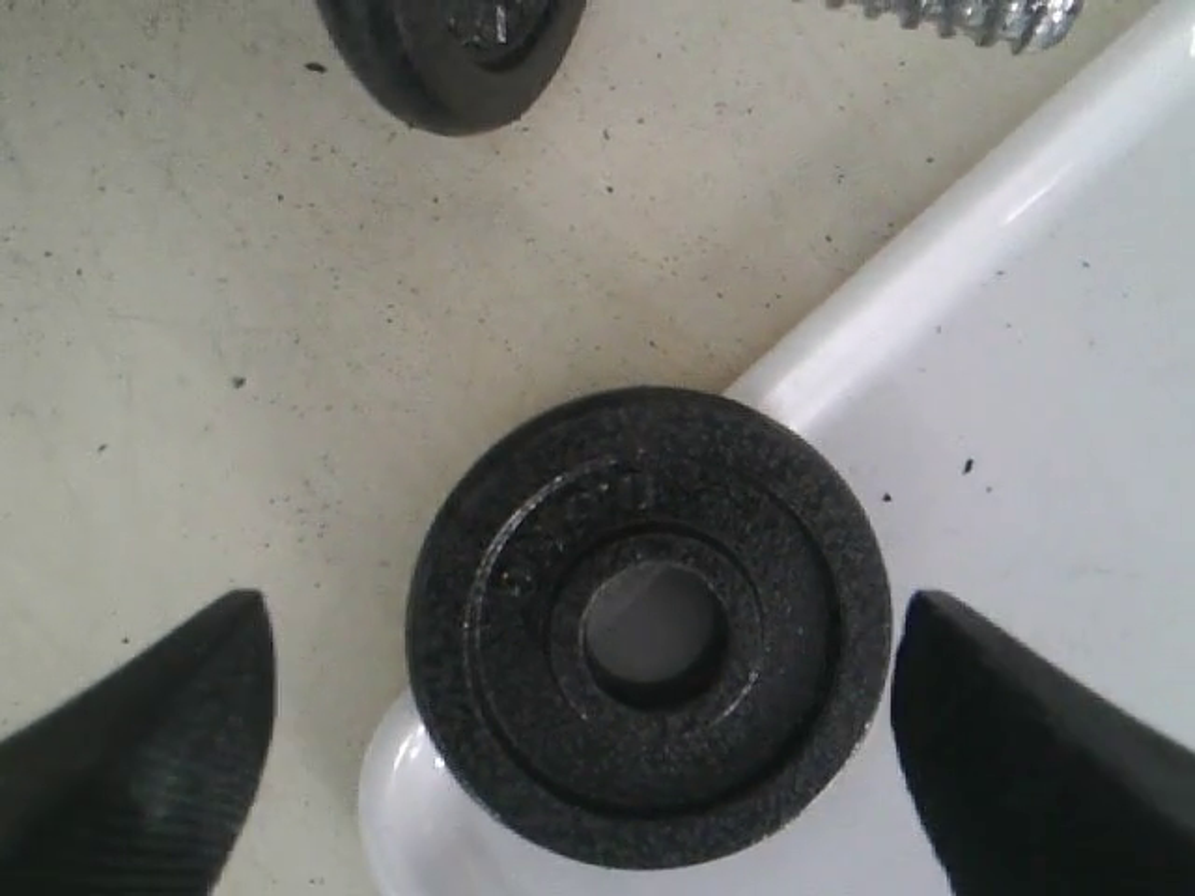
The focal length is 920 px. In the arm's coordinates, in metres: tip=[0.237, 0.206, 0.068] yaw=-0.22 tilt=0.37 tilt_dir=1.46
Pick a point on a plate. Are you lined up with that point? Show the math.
Plate: at (648, 626)
Spot straight below the gripper: (596, 590)
Offset right in the image ~ 0.010 m
Offset up in the image ~ -0.010 m
Image right, in the arm's axes = (cos(yaw), sin(yaw)) = (cos(-0.22), sin(-0.22)) = (0.976, -0.218)
Image up, in the arm's axes = (-sin(yaw), cos(yaw)) = (0.218, 0.976)
Move = offset right * image right + offset up * image up = 0.010 * (0.976, -0.218) + (-0.010) * (0.218, 0.976) = (0.008, -0.012) m
Goal = tip + move = (0.237, 0.206) + (0.008, -0.012) = (0.245, 0.194) m
Length of the move = sqrt(0.008**2 + (-0.012)**2) = 0.014 m
Lined up (within 0.02 m)? 0.014 < 0.02, so yes
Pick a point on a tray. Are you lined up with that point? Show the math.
Tray: at (1121, 374)
Spot straight below the gripper: (596, 590)
Offset right in the image ~ 0.103 m
Offset up in the image ~ 0.042 m
Image right, in the arm's axes = (cos(yaw), sin(yaw)) = (cos(-0.22), sin(-0.22)) = (0.976, -0.218)
Image up, in the arm's axes = (-sin(yaw), cos(yaw)) = (0.218, 0.976)
Move = offset right * image right + offset up * image up = 0.103 * (0.976, -0.218) + 0.042 * (0.218, 0.976) = (0.110, 0.019) m
Goal = tip + move = (0.237, 0.206) + (0.110, 0.019) = (0.347, 0.225) m
Length of the move = sqrt(0.110**2 + 0.019**2) = 0.112 m
Lined up (within 0.02 m)? 0.112 >= 0.02, so no
